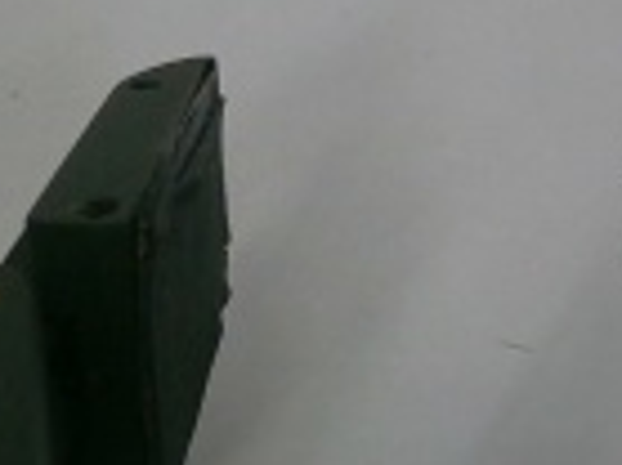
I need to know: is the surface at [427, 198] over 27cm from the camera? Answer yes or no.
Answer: No
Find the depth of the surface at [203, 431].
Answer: ~13.8cm
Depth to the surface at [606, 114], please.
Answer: ~16.0cm
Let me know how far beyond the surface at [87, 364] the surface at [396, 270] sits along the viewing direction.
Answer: ~6.7cm
